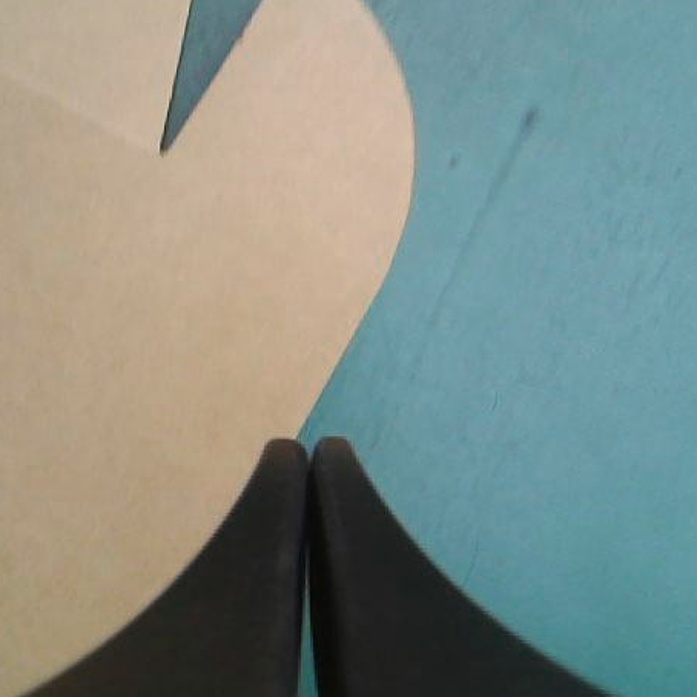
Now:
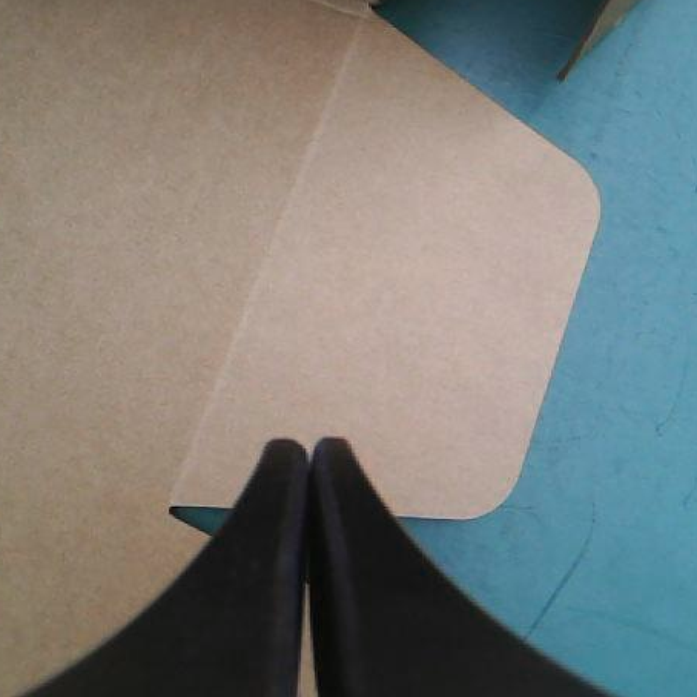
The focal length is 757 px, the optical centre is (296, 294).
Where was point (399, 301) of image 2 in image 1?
hidden
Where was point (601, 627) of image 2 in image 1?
out of view
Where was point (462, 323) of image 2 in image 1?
hidden
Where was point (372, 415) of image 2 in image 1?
hidden
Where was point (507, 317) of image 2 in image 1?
hidden
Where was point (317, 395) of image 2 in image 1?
hidden
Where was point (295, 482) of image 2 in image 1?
on the gripper
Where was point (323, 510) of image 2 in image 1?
on the gripper
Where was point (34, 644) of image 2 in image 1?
out of view
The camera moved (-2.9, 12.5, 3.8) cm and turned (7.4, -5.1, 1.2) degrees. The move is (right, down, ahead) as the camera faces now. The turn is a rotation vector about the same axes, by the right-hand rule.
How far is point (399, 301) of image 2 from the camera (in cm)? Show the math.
Same point in image 1: hidden, so can't triangulate
Estimated depth ≈ 24.7 cm
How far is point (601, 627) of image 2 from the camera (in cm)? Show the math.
Same point in image 1: out of view, so can't triangulate
Estimated depth ≈ 23.4 cm
